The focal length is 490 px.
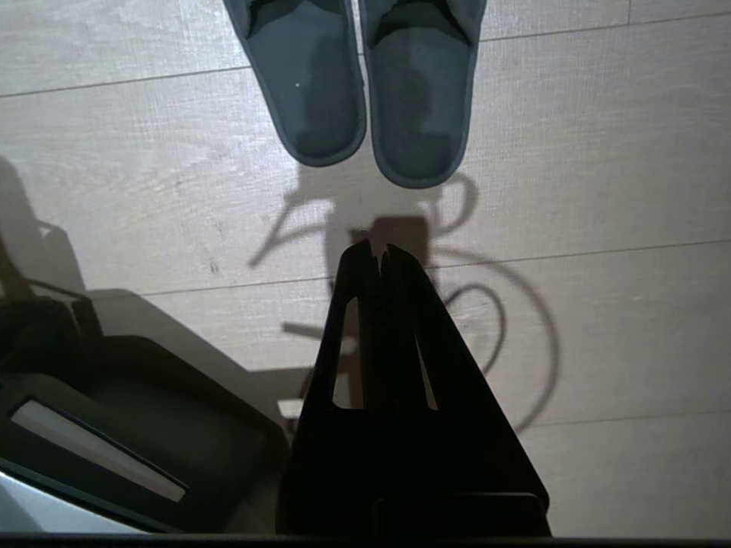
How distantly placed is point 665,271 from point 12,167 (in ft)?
2.027

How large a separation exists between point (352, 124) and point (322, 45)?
6.5cm

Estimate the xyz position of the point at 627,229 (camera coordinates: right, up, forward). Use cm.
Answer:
(24.3, 4.2, 46.9)

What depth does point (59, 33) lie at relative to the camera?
390 mm

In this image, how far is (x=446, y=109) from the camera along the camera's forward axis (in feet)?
1.326

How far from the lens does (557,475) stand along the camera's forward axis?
0.567 m

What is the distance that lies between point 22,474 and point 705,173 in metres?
0.564

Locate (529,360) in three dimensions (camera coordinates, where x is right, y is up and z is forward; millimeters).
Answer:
(168, -89, 515)

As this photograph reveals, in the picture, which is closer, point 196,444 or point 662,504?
point 196,444

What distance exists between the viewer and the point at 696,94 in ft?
1.403

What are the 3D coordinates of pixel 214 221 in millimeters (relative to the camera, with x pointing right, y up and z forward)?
(-142, 50, 453)

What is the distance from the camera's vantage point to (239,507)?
1.169ft

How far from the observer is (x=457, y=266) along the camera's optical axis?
0.476 metres

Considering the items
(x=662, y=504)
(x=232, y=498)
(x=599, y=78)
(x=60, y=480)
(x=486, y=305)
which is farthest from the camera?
(x=662, y=504)

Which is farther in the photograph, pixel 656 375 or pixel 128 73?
pixel 656 375

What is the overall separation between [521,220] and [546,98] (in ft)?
0.350

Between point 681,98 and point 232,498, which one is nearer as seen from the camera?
point 232,498

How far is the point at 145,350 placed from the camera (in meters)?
0.498

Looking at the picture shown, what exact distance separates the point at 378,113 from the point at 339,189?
0.075 meters

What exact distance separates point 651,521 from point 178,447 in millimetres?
557

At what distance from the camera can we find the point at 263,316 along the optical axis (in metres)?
0.488

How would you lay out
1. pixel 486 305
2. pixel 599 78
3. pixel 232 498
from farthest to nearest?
pixel 486 305
pixel 599 78
pixel 232 498

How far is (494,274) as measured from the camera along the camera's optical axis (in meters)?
0.481
